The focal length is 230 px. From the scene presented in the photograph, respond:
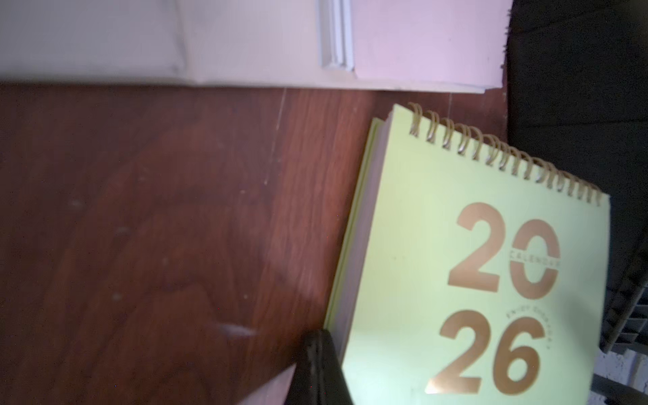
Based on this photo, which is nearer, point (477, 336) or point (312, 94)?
point (312, 94)

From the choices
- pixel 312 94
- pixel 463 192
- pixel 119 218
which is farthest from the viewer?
pixel 463 192

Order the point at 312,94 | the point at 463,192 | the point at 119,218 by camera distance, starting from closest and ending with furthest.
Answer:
1. the point at 119,218
2. the point at 312,94
3. the point at 463,192

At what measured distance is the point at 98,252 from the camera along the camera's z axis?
51 millimetres

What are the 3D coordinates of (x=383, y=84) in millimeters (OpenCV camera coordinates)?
(22, -40, 81)

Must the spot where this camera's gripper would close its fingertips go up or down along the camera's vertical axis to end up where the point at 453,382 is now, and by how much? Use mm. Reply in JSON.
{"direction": "down", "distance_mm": 28}

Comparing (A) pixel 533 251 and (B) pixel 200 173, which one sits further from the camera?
(A) pixel 533 251

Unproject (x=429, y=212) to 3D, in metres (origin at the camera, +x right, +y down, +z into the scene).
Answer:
(0.046, 0.003, 0.096)

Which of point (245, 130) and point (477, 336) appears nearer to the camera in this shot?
point (245, 130)

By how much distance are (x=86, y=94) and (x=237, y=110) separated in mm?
30

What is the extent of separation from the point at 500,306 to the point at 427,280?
4.7cm

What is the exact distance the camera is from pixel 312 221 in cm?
8.7

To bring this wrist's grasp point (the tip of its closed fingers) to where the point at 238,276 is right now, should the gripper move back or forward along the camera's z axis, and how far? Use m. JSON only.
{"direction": "back", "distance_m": 0.023}

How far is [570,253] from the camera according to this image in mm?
122

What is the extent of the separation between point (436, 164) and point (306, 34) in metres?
0.068

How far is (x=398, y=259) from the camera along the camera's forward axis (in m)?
0.093

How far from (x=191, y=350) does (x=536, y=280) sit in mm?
157

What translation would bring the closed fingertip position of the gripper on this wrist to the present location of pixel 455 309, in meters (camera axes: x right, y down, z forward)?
(0.061, -0.005, 0.007)

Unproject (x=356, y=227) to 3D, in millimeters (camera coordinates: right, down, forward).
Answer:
(15, 9, 95)

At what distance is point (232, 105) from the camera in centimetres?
6.2

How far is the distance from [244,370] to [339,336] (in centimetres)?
3.7

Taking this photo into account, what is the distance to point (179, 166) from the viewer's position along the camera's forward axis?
5.7 cm

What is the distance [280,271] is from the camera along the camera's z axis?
8.2 centimetres

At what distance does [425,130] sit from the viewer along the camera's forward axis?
0.092 m

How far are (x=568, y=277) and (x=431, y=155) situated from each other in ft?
0.358

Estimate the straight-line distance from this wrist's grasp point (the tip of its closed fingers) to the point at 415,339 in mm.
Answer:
41

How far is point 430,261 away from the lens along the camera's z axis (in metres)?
0.098
